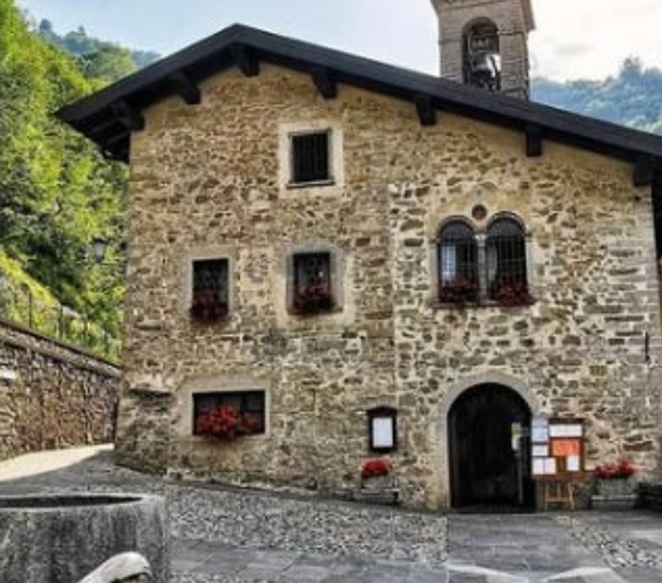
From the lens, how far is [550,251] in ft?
40.5

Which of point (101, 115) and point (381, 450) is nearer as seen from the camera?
point (381, 450)

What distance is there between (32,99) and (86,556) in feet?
89.0

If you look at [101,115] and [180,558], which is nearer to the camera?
[180,558]

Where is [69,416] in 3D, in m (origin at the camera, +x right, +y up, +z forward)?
(-5.82, -2.81, 17.71)

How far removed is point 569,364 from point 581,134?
3.61m

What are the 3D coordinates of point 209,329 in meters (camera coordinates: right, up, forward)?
(-2.03, -0.63, 13.23)

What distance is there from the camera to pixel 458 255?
500 inches

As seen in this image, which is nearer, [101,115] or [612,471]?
[612,471]

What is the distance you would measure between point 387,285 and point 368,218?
1192mm

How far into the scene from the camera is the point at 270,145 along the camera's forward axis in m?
13.7

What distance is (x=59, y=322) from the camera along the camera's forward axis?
20041 millimetres

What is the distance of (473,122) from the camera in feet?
42.5

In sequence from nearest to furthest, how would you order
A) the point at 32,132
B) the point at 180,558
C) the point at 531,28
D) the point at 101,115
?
the point at 180,558
the point at 101,115
the point at 531,28
the point at 32,132

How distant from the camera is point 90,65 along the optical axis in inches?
1896

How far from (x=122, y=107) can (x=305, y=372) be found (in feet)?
19.3

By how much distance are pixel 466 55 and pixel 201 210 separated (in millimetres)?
7511

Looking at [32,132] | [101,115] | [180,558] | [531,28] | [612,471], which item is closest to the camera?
[180,558]

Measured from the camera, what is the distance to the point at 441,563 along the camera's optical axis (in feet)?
22.6

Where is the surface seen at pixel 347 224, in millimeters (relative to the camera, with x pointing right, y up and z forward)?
(294, 1119, 13063)

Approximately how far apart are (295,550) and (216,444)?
5.75 meters

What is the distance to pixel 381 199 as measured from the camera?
13.0 metres

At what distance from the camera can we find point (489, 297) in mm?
12396
